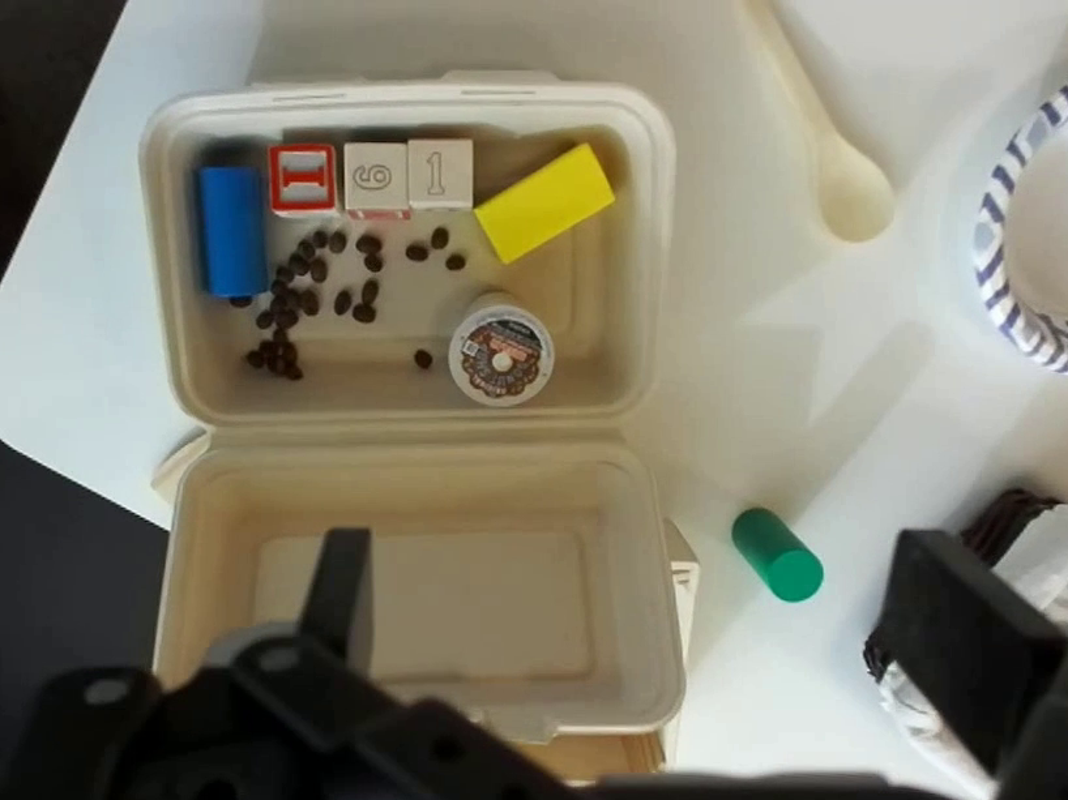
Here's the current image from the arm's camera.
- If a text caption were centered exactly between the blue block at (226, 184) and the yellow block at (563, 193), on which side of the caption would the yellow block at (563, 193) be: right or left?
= right
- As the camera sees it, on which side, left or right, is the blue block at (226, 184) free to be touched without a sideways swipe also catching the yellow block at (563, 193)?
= left
